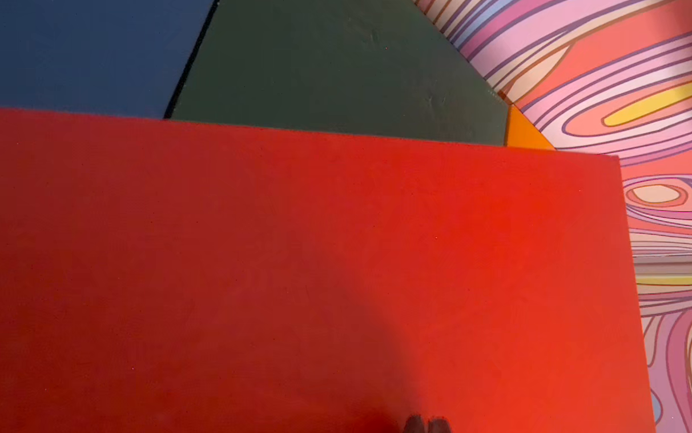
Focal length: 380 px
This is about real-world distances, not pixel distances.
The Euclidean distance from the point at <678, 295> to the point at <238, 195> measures 83.8 cm.
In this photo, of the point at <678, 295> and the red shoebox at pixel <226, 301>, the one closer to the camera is the red shoebox at pixel <226, 301>.
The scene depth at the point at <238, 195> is 8.9 cm.
